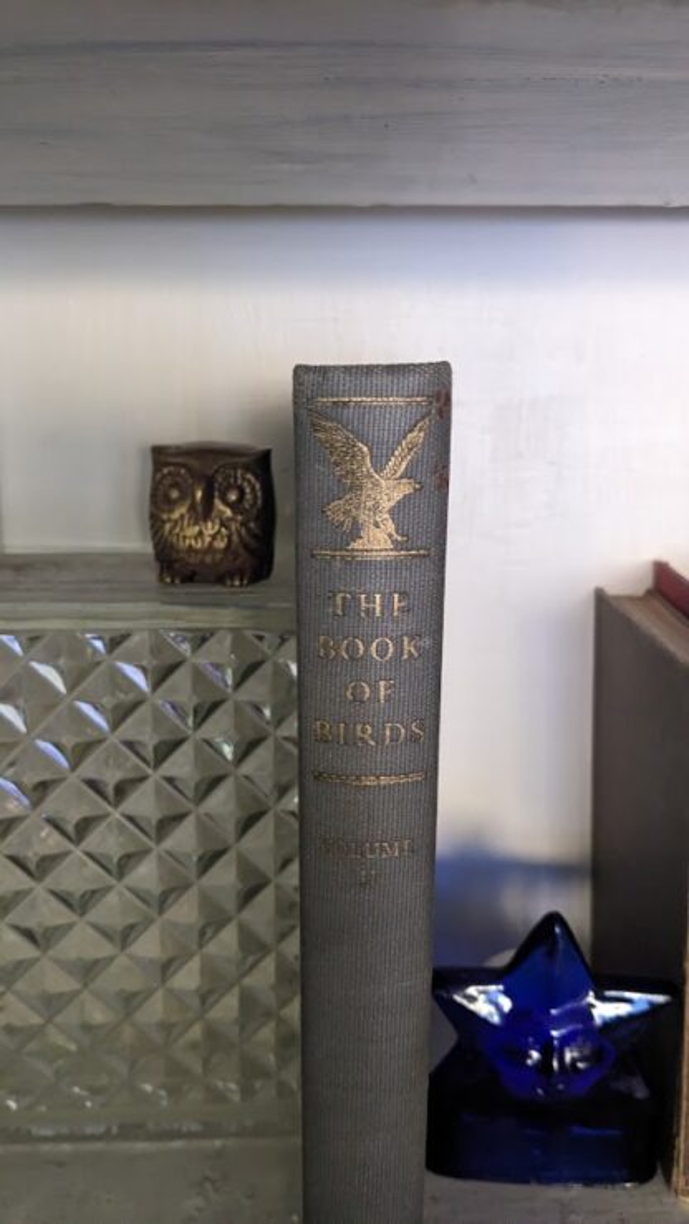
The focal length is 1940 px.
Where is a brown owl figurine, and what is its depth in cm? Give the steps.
Location: (212, 514)
Edges: (199, 443), (226, 585)
Size in pixels = sqrt((226 - 199)^2 + (585 - 443)^2) = 145 px
True size: about 3.4 cm
Distance from the camera = focal length * true size / size in pixels = 1940 * 3.4 / 145 = 45.5 cm
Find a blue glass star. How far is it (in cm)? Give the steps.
Location: (545, 1016)
Edges: (436, 999), (643, 1029)
Size in pixels = sqrt((643 - 436)^2 + (1029 - 999)^2) = 209 px
True size: about 4.8 cm
Distance from the camera = focal length * true size / size in pixels = 1940 * 4.8 / 209 = 44.6 cm
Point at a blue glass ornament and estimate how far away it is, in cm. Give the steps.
Location: (544, 1070)
Edges: (540, 1180), (550, 915)
Size in pixels = sqrt((550 - 540)^2 + (1180 - 915)^2) = 265 px
True size: about 6.1 cm
Distance from the camera = focal length * true size / size in pixels = 1940 * 6.1 / 265 = 44.7 cm
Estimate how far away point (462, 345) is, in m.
0.498
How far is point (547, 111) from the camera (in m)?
0.417
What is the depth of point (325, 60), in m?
0.396
